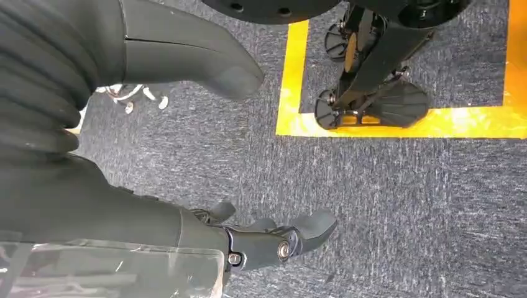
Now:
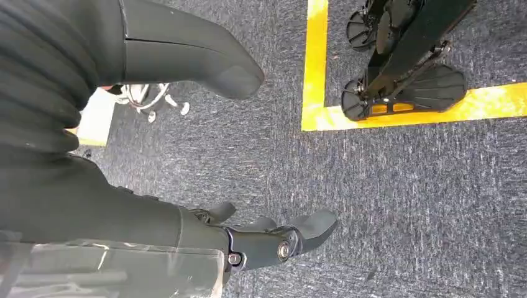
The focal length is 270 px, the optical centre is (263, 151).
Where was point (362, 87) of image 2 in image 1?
[334, 98]
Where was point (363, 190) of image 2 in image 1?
[329, 197]
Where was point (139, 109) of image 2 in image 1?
[116, 100]
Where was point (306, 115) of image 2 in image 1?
[281, 120]
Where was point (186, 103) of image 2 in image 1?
[165, 97]
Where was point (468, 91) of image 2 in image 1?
[429, 110]
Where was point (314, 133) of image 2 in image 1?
[288, 138]
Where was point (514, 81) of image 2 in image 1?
[469, 104]
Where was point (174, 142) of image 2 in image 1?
[150, 136]
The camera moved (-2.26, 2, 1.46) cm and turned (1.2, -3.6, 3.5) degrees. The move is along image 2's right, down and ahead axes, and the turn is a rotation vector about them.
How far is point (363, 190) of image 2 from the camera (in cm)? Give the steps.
Match in image 1: (329, 197)
Lens distortion: small
Without the rotation = (329, 197) rotated by (-1.2, 3.6, -3.5) degrees = (350, 199)
Disparity in x = 350 - 363 = -13 px
Pixels from centre = 350 - 263 = 87 px
Depth = (focal length × move right - pixels from centre × move ahead) / disparity = (270 × (-2.26) - 87 × 1.46) / (-13) = (-610.2 - 127.02) / (-13) = -737.22 / (-13) = 56.7 cm
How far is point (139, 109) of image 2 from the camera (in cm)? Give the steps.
Match in image 1: (116, 100)
Lens distortion: small
Without the rotation = (116, 100) rotated by (-1.2, 3.6, -3.5) degrees = (135, 116)
Disparity in y = 116 - 109 = 7 px, too small to triangulate
Depth ≈ 102.3 cm
